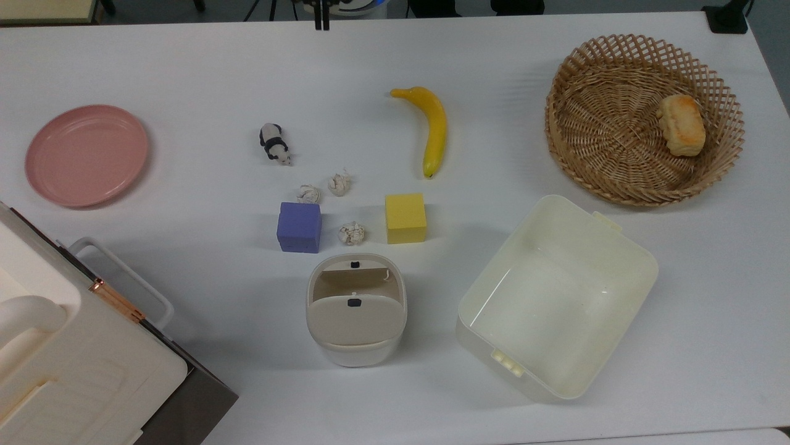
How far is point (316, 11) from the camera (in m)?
0.626
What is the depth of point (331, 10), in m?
0.631
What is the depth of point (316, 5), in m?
0.620
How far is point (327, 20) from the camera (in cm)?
64.5
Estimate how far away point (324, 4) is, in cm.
62.2
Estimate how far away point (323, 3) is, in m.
0.614
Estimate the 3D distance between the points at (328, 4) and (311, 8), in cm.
2.3
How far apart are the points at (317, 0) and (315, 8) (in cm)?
1.3
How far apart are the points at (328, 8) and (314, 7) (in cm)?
1.7
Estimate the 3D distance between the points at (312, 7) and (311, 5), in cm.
0.9
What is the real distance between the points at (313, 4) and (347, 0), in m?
0.038
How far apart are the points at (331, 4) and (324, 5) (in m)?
0.008
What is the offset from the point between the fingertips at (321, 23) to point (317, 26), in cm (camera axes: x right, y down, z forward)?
-0.4, 0.7, -1.0
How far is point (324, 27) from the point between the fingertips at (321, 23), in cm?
1.3
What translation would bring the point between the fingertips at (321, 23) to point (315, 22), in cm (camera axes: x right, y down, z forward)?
-0.6, 0.3, -1.1
